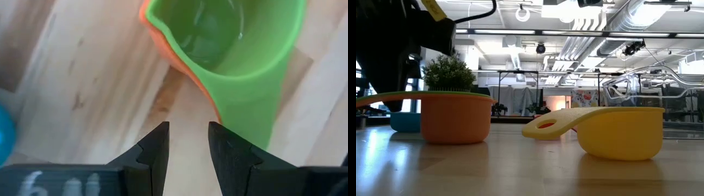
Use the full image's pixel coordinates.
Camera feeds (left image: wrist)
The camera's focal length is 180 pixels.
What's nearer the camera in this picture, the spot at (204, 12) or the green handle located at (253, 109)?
green handle located at (253, 109)
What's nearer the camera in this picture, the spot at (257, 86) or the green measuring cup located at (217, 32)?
spot at (257, 86)
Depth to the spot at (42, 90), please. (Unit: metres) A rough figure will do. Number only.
0.12
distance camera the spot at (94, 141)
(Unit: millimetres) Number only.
136
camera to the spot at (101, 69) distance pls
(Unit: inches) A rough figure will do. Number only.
5
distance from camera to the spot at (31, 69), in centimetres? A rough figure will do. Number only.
12
